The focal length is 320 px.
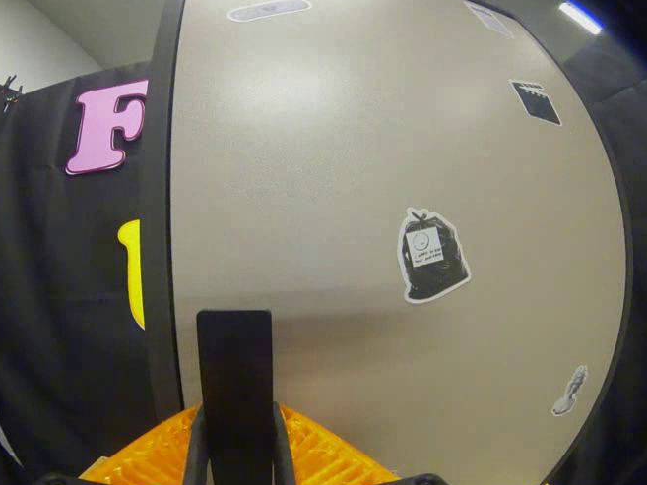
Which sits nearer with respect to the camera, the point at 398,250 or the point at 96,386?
the point at 398,250

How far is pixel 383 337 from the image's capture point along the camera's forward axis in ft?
0.495

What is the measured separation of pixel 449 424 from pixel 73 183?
33.55 inches

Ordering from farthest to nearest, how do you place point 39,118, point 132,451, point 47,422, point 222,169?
point 39,118, point 47,422, point 222,169, point 132,451

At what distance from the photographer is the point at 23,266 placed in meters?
0.503

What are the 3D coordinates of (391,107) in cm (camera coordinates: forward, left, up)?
(16.5, -4.3, 8.7)

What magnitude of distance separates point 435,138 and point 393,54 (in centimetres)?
7.5

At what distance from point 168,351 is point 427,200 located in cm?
15.7

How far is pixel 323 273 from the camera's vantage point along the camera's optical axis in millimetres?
150

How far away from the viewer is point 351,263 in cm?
15.3

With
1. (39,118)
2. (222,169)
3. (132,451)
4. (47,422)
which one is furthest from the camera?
(39,118)

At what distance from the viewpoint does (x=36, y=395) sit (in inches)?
17.98

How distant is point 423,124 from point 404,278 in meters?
0.100

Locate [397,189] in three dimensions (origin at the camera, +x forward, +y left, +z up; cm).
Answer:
(16.0, -3.9, 3.1)

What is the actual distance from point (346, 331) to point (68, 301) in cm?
71.0

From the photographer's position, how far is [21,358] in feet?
1.513

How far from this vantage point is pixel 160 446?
7.9 centimetres

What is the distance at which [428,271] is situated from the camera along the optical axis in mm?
158

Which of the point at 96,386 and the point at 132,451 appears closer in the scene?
the point at 132,451

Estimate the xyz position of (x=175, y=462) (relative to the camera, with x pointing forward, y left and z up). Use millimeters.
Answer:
(70, 43, -81)

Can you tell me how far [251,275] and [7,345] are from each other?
2.812 feet

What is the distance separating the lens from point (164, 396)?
12.3 centimetres

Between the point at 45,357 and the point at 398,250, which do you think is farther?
the point at 45,357
